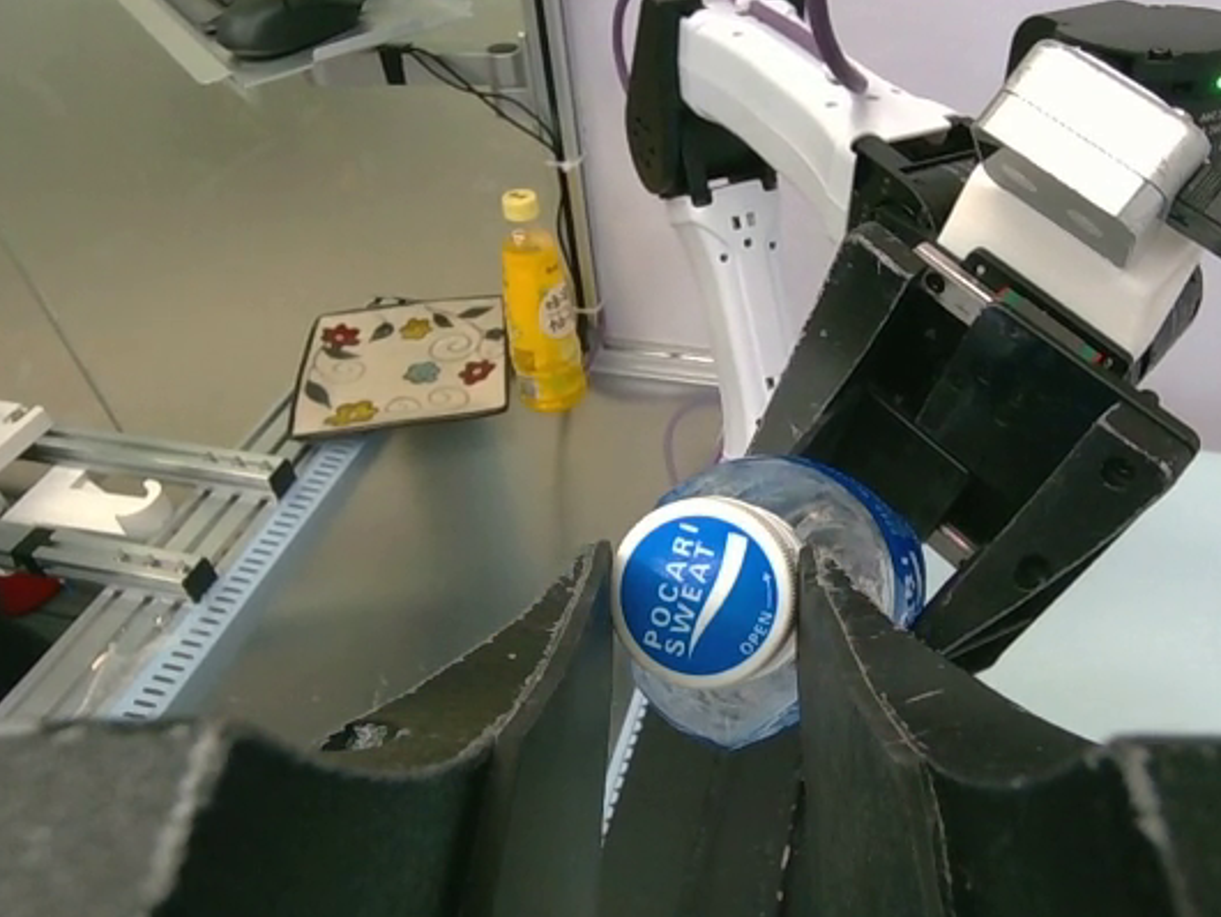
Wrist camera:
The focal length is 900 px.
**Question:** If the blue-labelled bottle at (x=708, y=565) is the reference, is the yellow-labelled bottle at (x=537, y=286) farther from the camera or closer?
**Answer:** farther

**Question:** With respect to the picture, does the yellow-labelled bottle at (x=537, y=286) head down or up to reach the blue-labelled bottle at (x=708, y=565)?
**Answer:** down

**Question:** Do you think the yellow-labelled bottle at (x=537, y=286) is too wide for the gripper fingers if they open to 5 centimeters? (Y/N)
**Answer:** Y

